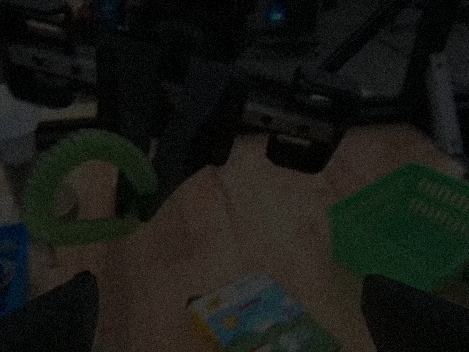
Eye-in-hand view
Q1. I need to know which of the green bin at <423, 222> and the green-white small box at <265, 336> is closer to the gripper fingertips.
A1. The green-white small box.

